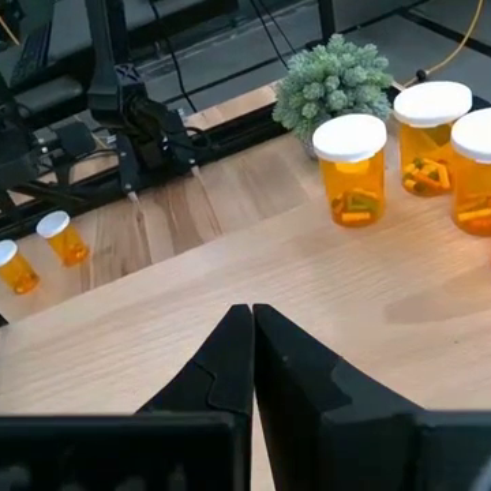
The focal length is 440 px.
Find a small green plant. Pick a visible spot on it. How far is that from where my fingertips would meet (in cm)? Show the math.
Where the fingertips would meet: pixel (257, 321), depth ≈ 10.9 cm
Small green plant: pixel (334, 83), depth ≈ 53.4 cm
Ahead = object depth − fingertip depth = 53.4 − 10.9 = 42.5 cm
Right of the fingertips ≈ 13.5 cm
Down from the fingertips ≈ -21.4 cm
Total distance = √(ahead² + right² + down²) = √(42.5² + 13.5² + (-21.4)²) = 49.5 cm
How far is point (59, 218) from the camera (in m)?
0.59
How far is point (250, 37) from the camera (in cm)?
338.1
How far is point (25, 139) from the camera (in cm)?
46.8
